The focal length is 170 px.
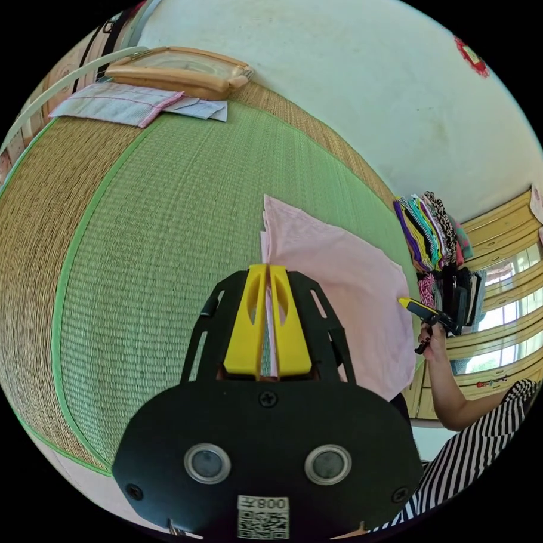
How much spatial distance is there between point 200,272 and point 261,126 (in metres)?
0.572

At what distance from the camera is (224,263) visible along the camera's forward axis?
0.947ft

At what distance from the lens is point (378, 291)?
1.799ft

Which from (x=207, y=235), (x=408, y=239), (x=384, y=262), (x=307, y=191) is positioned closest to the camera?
(x=207, y=235)

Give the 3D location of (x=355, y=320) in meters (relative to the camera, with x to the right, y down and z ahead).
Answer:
(0.239, 0.138, 0.427)

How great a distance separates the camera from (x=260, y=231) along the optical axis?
34.0 centimetres

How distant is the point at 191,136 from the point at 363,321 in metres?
0.700

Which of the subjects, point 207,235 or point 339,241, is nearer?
point 207,235

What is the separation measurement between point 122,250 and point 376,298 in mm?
708

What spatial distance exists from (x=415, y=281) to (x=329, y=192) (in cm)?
107.7

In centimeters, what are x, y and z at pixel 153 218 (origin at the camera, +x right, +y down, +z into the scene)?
(-20.1, -9.0, 23.4)

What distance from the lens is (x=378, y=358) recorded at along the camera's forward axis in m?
0.456

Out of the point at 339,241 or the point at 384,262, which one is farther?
the point at 384,262

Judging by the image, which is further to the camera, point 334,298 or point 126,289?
point 334,298

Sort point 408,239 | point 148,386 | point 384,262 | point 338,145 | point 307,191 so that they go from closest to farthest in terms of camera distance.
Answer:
point 148,386 → point 307,191 → point 384,262 → point 338,145 → point 408,239

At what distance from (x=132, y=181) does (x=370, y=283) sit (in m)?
0.712

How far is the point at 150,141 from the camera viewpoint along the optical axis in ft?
0.819

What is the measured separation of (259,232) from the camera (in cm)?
34.7

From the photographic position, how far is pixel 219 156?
1.120 ft

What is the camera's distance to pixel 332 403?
45 mm

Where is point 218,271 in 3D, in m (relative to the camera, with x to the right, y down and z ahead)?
(-0.092, -0.001, 0.279)

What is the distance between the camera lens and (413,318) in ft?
2.628

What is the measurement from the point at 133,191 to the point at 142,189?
0.019 metres
